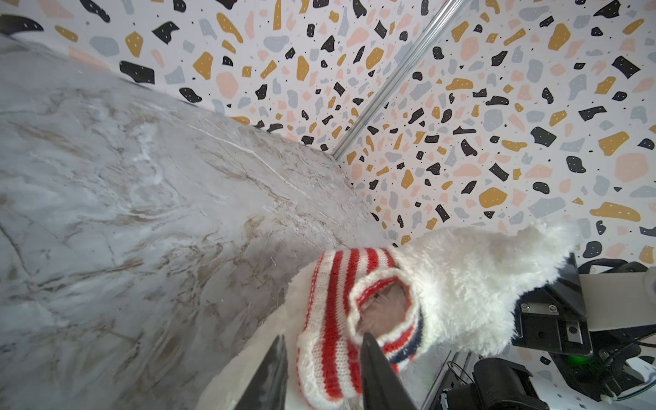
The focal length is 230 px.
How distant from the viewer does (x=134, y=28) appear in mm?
436

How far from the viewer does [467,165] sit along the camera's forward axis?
0.74m

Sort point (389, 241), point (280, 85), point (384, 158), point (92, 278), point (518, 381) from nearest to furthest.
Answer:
point (92, 278)
point (518, 381)
point (280, 85)
point (389, 241)
point (384, 158)

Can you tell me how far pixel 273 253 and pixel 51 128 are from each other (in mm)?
328

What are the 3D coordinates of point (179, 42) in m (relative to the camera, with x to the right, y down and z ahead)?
(-0.302, -0.307, 0.484)

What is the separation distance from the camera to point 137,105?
42.0cm

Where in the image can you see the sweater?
(330, 304)

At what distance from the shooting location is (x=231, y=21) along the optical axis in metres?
0.51

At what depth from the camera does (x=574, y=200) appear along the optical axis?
60.7 cm

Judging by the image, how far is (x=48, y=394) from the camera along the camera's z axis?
6.48 inches

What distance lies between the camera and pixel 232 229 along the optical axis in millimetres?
379

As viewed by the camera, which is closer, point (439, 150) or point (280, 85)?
point (280, 85)

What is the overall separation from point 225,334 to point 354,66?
0.75 m

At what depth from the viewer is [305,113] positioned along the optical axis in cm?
77.5

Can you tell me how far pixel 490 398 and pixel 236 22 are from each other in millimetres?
802

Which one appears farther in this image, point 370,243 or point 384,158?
point 384,158

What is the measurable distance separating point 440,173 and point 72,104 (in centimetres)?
86.6

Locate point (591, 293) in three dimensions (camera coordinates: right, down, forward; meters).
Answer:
(0.251, 0.079, 0.223)
